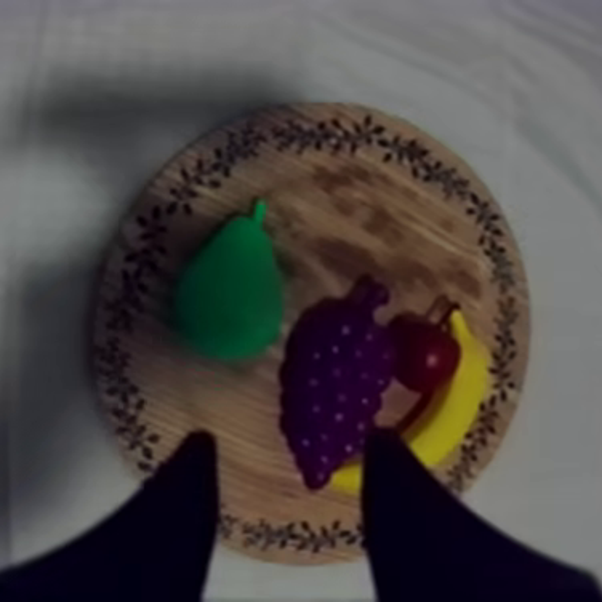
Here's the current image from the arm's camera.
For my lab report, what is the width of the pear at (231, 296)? Roughly 0.058 m.
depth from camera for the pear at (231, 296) Roughly 0.336 m.
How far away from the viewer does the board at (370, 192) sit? Roughly 0.405 m.
